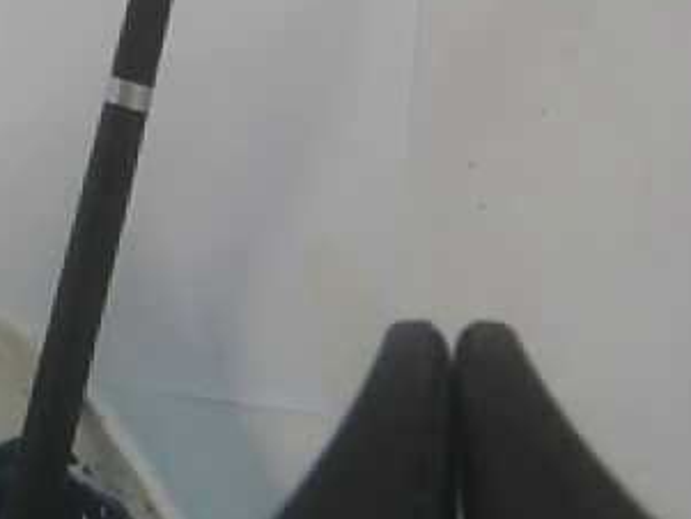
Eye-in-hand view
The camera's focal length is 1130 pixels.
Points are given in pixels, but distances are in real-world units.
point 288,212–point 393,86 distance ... 40 millimeters.
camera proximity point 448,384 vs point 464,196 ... Point 448,384.
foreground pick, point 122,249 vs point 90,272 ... Point 90,272.
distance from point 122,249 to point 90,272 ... 48 millimeters.
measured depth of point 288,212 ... 271 millimeters.
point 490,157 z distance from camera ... 243 millimeters.
